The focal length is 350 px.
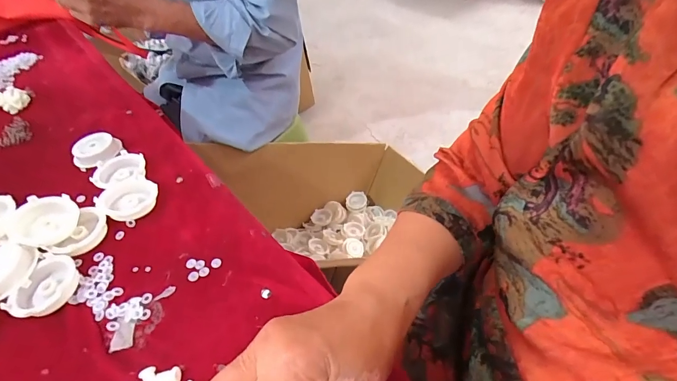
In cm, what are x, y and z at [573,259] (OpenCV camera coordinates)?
(13.7, 4.0, 20.7)

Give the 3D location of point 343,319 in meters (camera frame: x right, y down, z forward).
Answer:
(0.003, 0.078, 0.214)

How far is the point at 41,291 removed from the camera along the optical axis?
0.33 meters

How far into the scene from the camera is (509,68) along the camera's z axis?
6.051ft

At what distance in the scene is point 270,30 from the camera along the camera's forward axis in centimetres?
64.2

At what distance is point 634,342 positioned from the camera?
0.605 ft

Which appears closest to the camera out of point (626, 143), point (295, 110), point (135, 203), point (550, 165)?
point (626, 143)

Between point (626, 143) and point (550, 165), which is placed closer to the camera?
point (626, 143)

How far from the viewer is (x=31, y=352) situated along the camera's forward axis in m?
0.29

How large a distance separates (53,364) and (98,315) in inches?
1.73

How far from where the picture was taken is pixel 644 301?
185 millimetres

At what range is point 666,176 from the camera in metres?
0.16

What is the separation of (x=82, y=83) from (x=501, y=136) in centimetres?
68.0

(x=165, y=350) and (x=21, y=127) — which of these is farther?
(x=21, y=127)

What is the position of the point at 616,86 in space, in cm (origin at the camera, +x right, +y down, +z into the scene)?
(13.7, -5.1, 17.5)

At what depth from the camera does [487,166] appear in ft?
0.95

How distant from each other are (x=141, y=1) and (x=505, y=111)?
60.0 cm

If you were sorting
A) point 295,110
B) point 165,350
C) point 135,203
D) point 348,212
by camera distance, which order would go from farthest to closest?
point 348,212
point 295,110
point 135,203
point 165,350

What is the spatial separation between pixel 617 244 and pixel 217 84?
748 millimetres

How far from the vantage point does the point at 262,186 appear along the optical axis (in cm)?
88.7

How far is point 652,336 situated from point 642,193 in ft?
0.25

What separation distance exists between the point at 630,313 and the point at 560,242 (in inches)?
1.85
